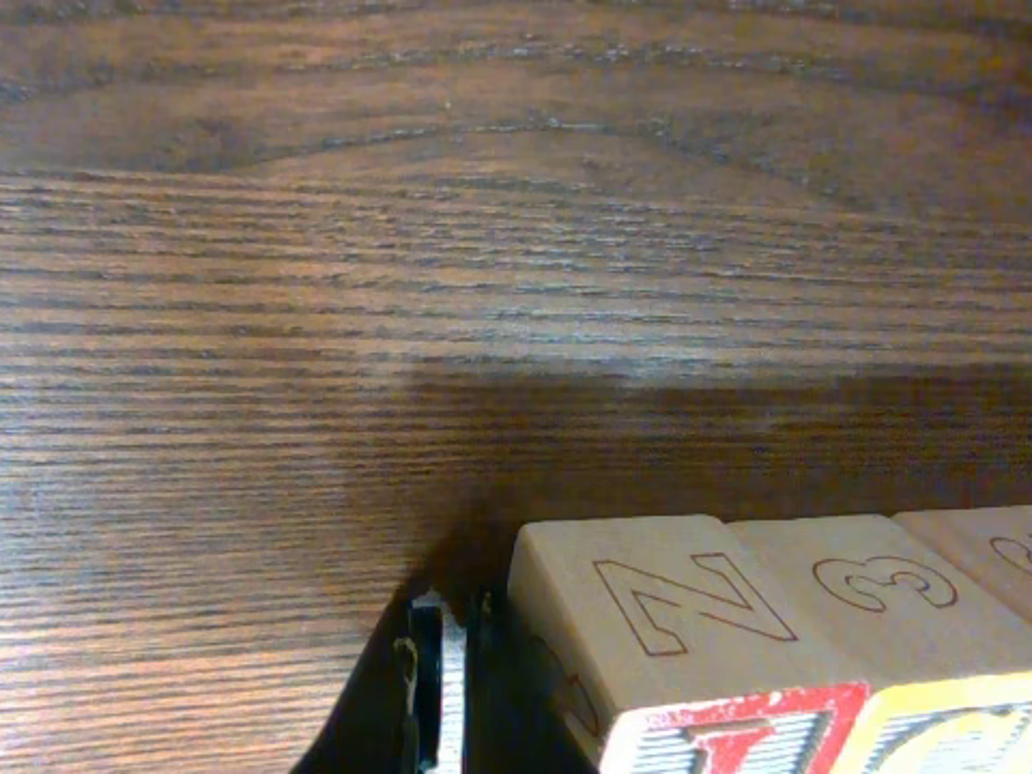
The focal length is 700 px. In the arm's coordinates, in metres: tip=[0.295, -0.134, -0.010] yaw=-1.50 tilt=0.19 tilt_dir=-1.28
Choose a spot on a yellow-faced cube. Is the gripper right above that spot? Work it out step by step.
Yellow-faced cube: pixel (972, 678)
Going straight down, the gripper lands at: (418, 635)
Error right in the image ≈ 0.057 m
Error up in the image ≈ 0.010 m (measured parallel to the ground, though from here the point appears below the landing spot)
Image right, in the arm's axes = (cos(yaw), sin(yaw)) = (cos(-1.50), sin(-1.50)) = (0.071, -0.997)
Image up, in the arm's axes = (-sin(yaw), cos(yaw)) = (0.997, 0.071)
Move = error right × image right + error up × image up = 0.057 × (0.071, -0.997) + 0.010 × (0.997, 0.071) = (0.014, -0.056) m
Target = tip + move = (0.295, -0.134) + (0.014, -0.056) = (0.309, -0.190) m
Length of the move = √(0.014² + (-0.056)²) = 0.058 m
Lined up (within 0.02 m)? 0.058 ≥ 0.02, so no
